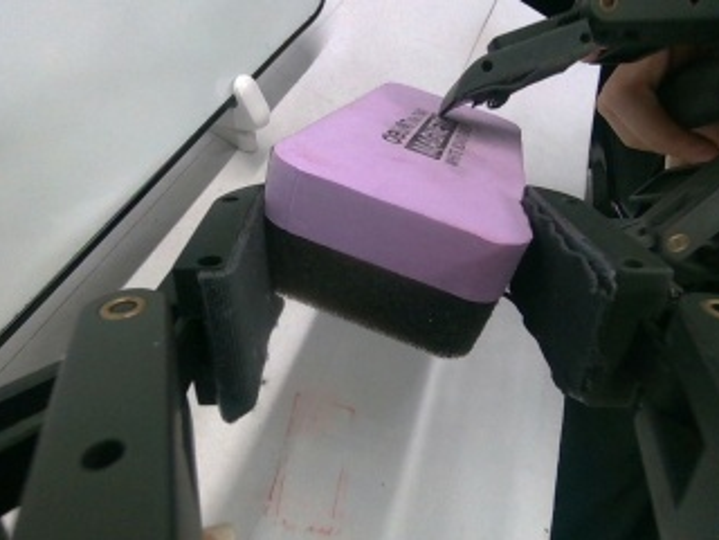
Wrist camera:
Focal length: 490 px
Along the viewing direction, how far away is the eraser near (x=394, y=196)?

9.0 cm

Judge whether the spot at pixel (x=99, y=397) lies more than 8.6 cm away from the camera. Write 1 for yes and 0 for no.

0

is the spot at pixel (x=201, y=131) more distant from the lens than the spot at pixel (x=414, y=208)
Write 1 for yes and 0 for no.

1

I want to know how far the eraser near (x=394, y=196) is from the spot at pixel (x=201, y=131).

12.9 cm

